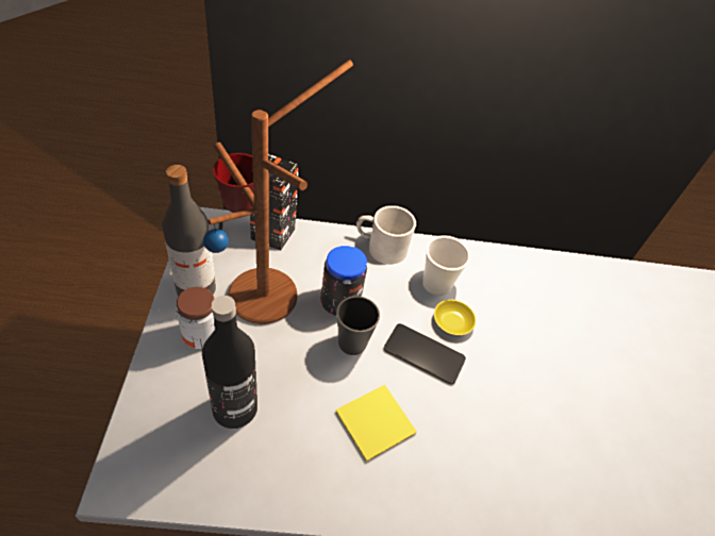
How far off is the jar seen at (195,316) from whoever took this picture? (Unit: centimeters)
Answer: 95.1 cm.
Depth to the cup seen at (446,257), please. (Unit: centimeters)
Answer: 117.8 cm.
If you stretched a string from the jar seen at (195,316) straight to the cup seen at (446,257), how long would it be? (Unit: centimeters)
Answer: 52.2 cm.
How big is the depth gap between the point at (505,214) and the mug seen at (386,243)? (Unit: centimeters)
Answer: 49.3 cm.
Give me the direct distance from the point at (538,36) to the phone seen at (425,353). (Unit: centimeters)
Answer: 74.7 cm.
